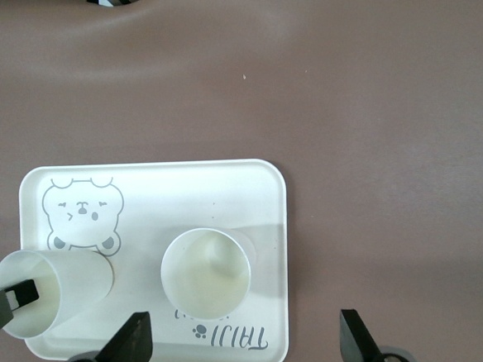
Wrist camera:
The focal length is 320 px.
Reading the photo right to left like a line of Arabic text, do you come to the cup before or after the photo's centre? after
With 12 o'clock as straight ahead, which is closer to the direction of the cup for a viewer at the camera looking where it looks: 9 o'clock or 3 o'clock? 9 o'clock
